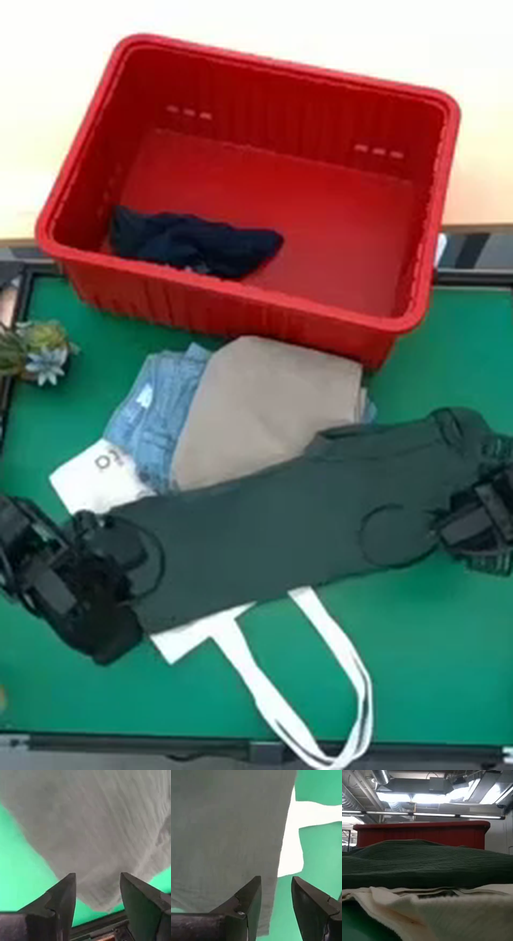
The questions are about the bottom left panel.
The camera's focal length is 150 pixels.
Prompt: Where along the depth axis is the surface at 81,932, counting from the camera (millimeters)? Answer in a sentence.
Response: The surface at 81,932 has a depth from the camera of 208 mm.

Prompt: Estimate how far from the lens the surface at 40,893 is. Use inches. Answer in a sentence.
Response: Relative to the camera, the surface at 40,893 sits at a depth of 7.0 in.

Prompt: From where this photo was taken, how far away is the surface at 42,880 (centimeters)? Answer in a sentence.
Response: The surface at 42,880 is at a depth of 17.3 cm.

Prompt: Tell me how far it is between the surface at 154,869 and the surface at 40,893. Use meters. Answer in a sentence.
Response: The segment joining the surface at 154,869 and the surface at 40,893 has a length of 0.141 m.

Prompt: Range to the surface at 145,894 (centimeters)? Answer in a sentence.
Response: From the lens, the surface at 145,894 is about 7.5 cm away.

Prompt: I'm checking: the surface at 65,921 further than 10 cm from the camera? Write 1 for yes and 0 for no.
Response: 0

